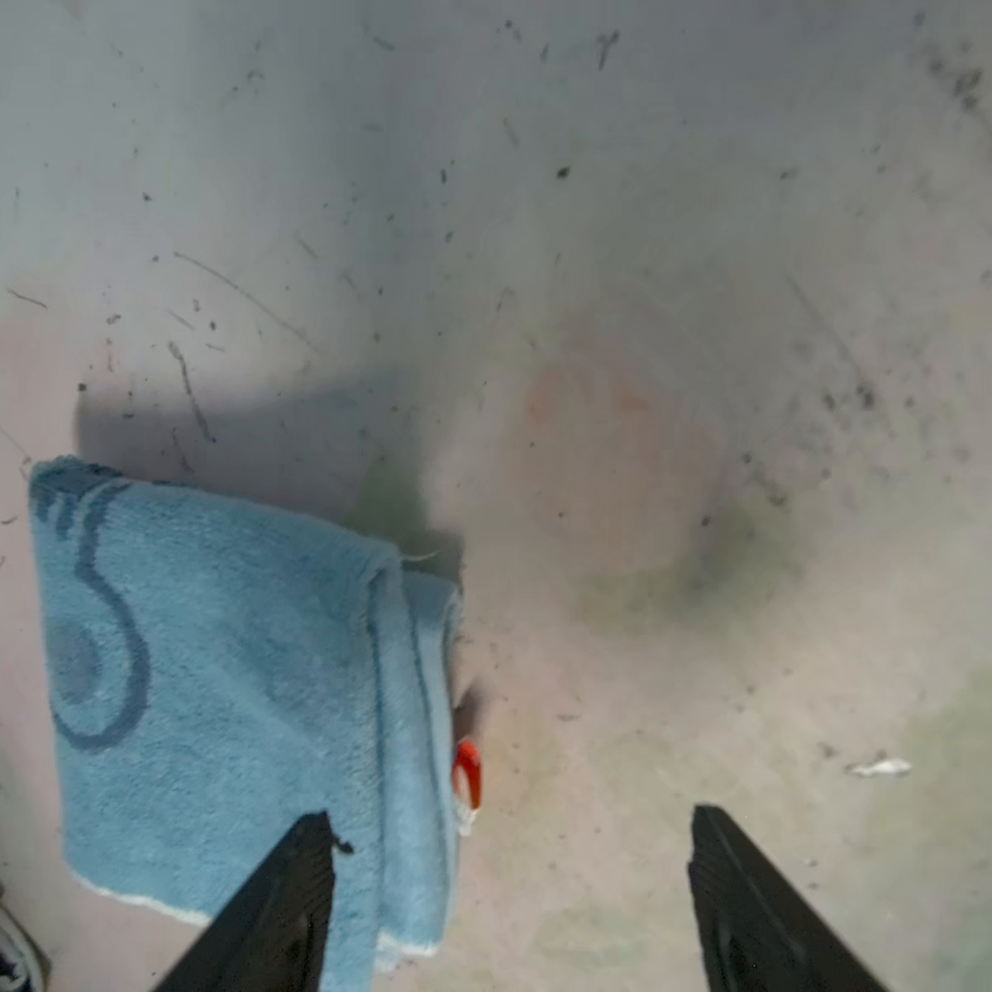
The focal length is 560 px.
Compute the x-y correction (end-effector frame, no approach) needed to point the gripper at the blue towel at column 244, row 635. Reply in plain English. Depth aside, aligning with the blue towel at column 244, row 635 needs a move of 2.5 inches left and 0.1 inches up.
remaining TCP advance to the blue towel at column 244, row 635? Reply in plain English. Along the gripper's pointing direction, the blue towel at column 244, row 635 lies ahead of the fingertips by 1.8 inches.
